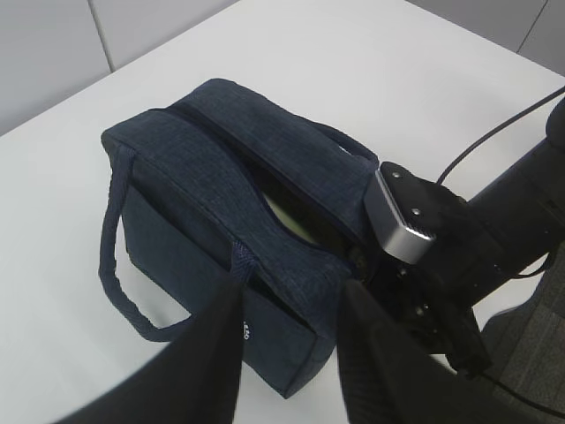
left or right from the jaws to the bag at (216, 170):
Left.
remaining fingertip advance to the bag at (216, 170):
18 cm.
